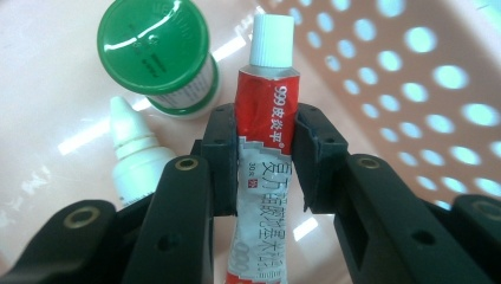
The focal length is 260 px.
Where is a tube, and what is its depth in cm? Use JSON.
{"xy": [268, 77], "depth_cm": 9.0}
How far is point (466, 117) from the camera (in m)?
0.084
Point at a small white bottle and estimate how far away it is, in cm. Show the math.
Position in the image: (143, 156)
Edges: (116, 152), (169, 149)
Size in the image = √((169 − 116)² + (152 − 149)²) = 53 px
Actual size ≈ 2.3 cm
Depth = focal length × actual size ÷ size in the image = 260 × 2.3 ÷ 53 = 11.3 cm
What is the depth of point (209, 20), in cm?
14.7
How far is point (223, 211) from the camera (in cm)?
8.8
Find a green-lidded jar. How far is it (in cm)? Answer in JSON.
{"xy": [157, 59], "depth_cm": 9.0}
